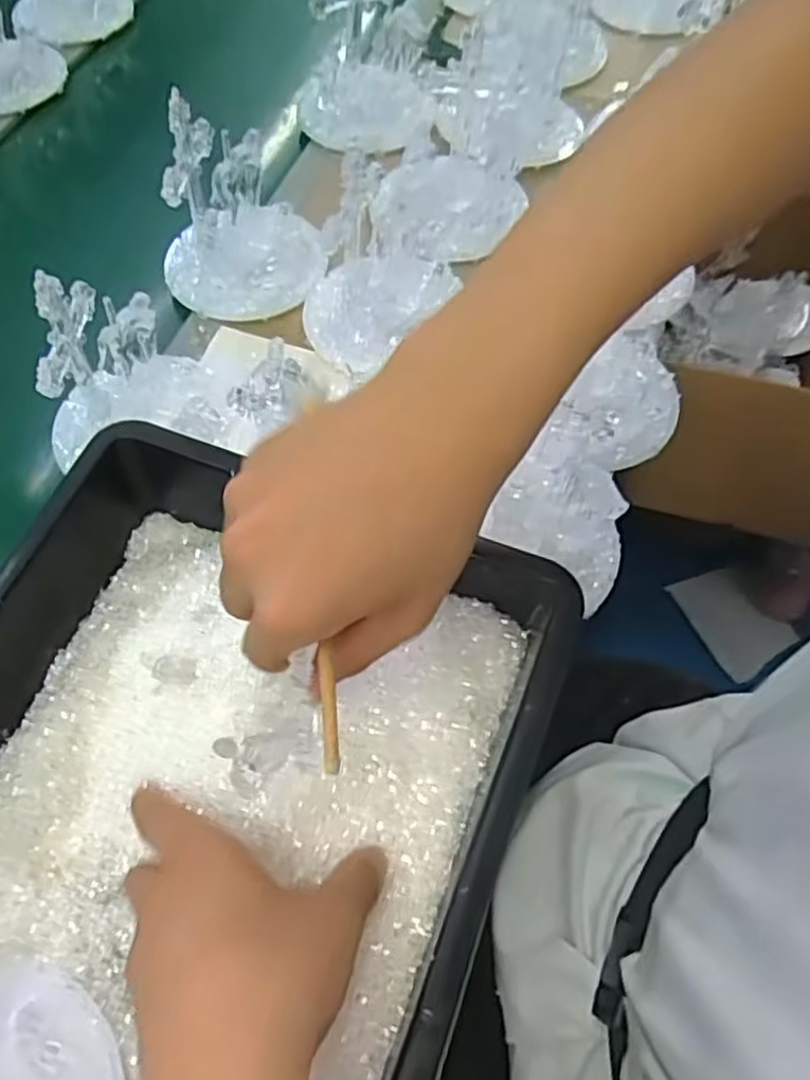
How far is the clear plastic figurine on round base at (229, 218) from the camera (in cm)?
55.5
